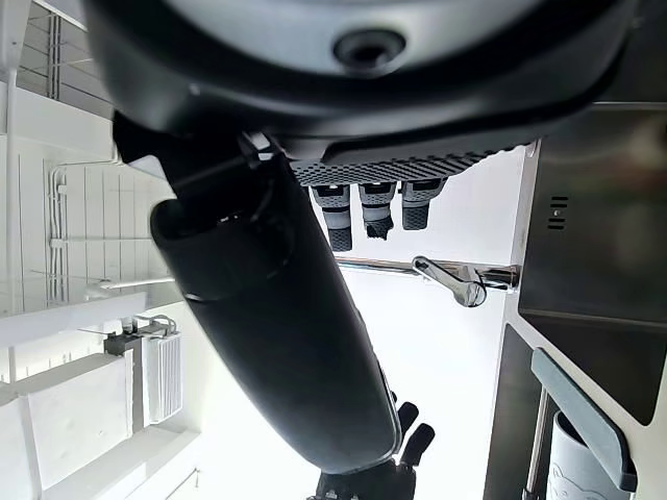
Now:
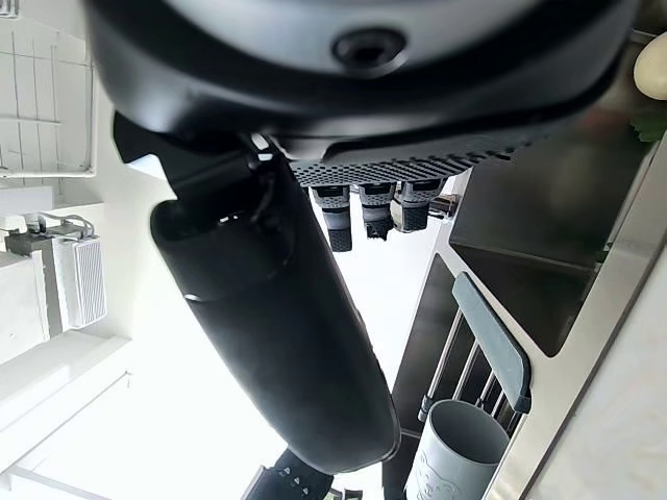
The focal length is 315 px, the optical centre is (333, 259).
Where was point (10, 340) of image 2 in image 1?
[99, 437]
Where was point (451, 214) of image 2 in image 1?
[515, 284]
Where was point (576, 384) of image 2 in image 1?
out of view
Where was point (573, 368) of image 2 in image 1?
out of view
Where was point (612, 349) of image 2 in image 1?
out of view
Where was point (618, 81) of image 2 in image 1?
[653, 145]
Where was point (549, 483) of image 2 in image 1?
out of view
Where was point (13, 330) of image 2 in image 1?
[102, 428]
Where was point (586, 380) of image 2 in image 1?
out of view
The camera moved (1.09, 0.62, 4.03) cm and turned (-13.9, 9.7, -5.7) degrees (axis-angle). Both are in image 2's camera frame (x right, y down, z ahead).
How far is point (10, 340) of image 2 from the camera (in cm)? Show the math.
In image 1: (99, 437)
Lens distortion: small
With the camera's turn undone = (99, 437) rotated by (13.9, -9.7, 5.7) degrees = (19, 339)
Shift in x = 19 - 10 = 9 px, too small to triangulate
Depth: about 133.7 cm
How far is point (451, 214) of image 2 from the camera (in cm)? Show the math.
In image 1: (515, 284)
Lens distortion: small
With the camera's turn undone = (515, 284) rotated by (13.9, -9.7, 5.7) degrees = (451, 222)
Shift in y = 222 - 214 = 8 px, too small to triangulate
Depth: about 44.5 cm
